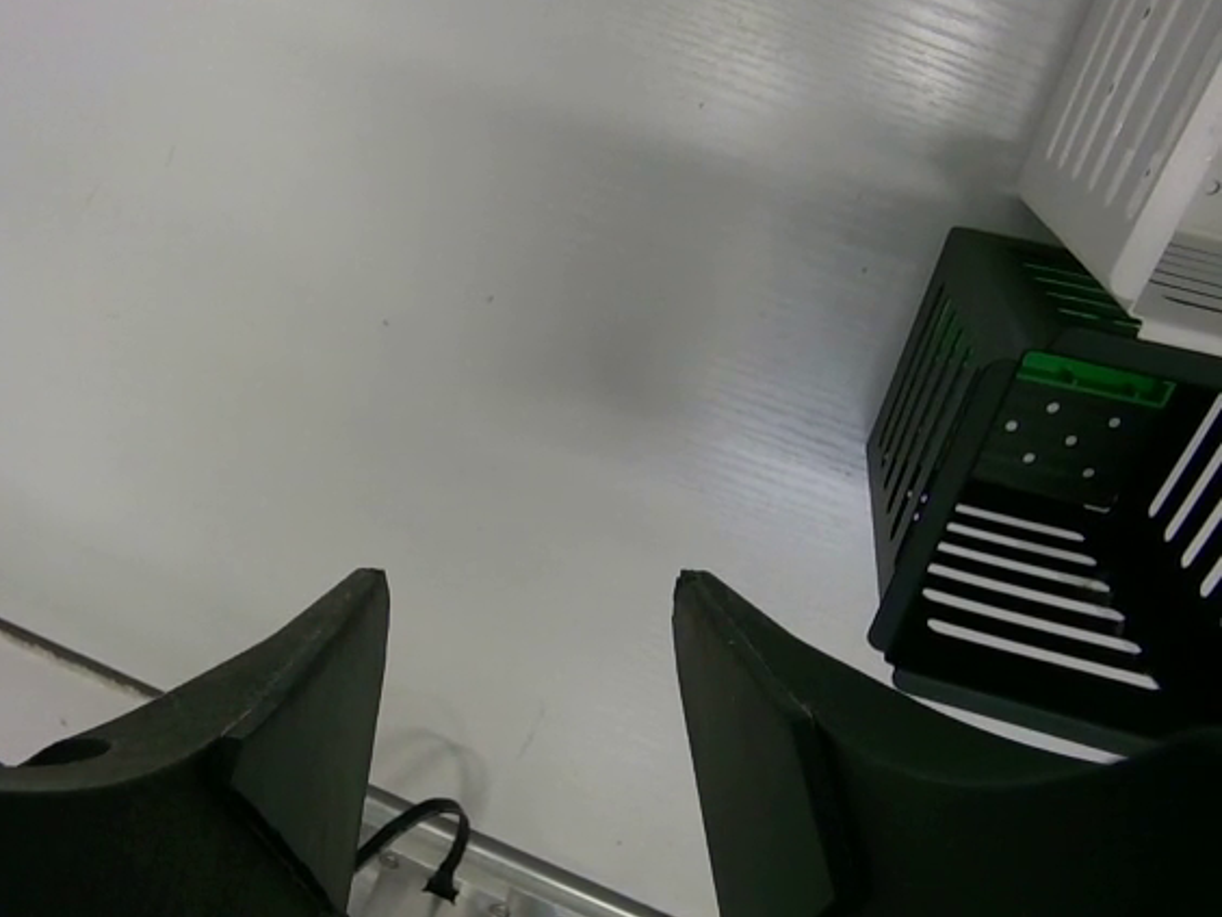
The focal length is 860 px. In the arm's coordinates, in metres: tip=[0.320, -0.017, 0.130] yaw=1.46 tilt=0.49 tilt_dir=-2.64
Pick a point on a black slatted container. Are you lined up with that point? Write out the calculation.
Black slatted container: at (1045, 447)
Spot straight below the gripper: (666, 336)
Offset right in the image ≈ 0.117 m
Offset up in the image ≈ -0.024 m
Image right, in the arm's axes = (cos(yaw), sin(yaw)) = (cos(1.46), sin(1.46)) = (0.111, 0.994)
Image up, in the arm's axes = (-sin(yaw), cos(yaw)) = (-0.994, 0.111)
Move = offset right * image right + offset up * image up = 0.117 * (0.111, 0.994) + (-0.024) * (-0.994, 0.111) = (0.037, 0.114) m
Target = tip + move = (0.320, -0.017) + (0.037, 0.114) = (0.357, 0.097) m
Distance to move = sqrt(0.037^2 + 0.114^2) = 0.120 m
Lined up (within 0.02 m)? 0.120 >= 0.02, so no
